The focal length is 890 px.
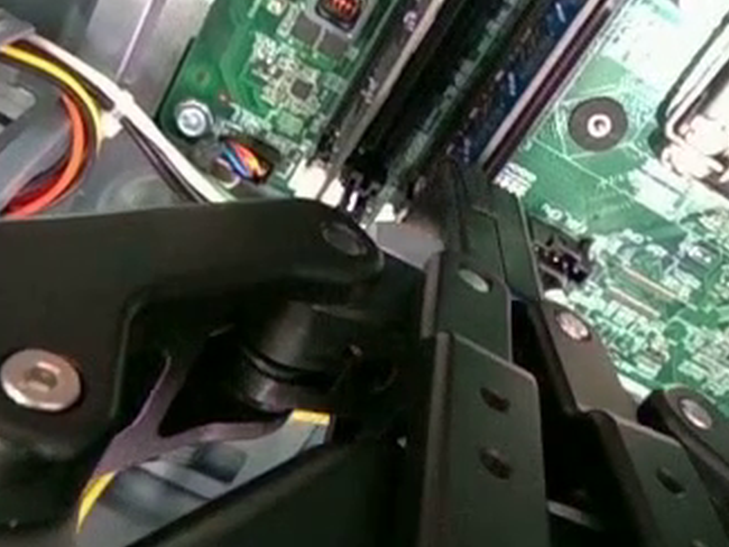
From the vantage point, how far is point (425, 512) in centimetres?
7.2

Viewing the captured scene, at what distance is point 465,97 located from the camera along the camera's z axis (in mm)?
179

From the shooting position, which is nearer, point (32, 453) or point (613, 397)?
point (32, 453)

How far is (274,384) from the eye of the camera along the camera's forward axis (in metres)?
0.110

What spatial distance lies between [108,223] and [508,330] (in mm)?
51

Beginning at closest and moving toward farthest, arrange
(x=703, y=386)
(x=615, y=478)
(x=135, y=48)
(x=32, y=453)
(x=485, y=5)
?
(x=32, y=453) < (x=615, y=478) < (x=485, y=5) < (x=135, y=48) < (x=703, y=386)

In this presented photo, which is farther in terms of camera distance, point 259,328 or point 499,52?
point 499,52

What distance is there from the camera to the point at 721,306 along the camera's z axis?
0.204 metres

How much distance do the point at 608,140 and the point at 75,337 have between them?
0.445ft

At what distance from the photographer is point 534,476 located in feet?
0.273

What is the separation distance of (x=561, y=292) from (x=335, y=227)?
10.2 cm

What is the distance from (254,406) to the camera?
0.110 metres

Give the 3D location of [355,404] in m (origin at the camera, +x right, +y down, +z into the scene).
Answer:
(-0.001, 0.016, 0.111)

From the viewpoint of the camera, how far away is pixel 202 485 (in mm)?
264

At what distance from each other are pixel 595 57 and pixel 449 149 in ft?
0.113

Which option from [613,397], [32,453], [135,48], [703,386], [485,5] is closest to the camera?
[32,453]

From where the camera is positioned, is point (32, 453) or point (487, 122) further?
point (487, 122)

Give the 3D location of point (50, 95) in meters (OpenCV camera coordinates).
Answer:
(-0.060, -0.034, 0.173)

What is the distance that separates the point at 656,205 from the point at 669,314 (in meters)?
0.030

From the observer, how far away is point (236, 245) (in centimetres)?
10.3

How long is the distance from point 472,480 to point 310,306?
0.036 meters

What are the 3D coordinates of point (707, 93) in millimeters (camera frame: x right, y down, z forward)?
(69, -36, 175)

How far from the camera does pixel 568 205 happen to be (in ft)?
0.638
